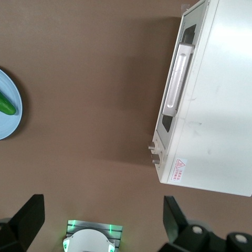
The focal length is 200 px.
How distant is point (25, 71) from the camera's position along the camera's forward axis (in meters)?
0.540

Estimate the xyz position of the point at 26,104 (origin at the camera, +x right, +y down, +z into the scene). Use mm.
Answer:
(-283, -61, 569)

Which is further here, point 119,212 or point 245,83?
point 119,212

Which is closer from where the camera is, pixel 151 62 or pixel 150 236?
pixel 151 62

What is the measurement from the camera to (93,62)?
539 mm

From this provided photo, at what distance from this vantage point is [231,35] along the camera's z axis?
333mm

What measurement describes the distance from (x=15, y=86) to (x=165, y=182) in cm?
45.3

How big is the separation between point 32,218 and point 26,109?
52.3cm

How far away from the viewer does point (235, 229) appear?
2.420 feet

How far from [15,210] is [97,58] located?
1.923ft

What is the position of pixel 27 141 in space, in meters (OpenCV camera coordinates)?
(-0.300, 0.047, 0.606)

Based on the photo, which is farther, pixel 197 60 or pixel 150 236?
pixel 150 236

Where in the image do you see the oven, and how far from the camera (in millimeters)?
(223,105), 371 millimeters

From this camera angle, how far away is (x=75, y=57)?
0.533 meters

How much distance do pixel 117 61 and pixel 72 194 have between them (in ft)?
1.491

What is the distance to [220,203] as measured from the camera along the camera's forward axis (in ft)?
2.296

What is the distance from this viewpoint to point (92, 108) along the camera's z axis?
580 millimetres

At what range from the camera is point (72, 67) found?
0.541 meters
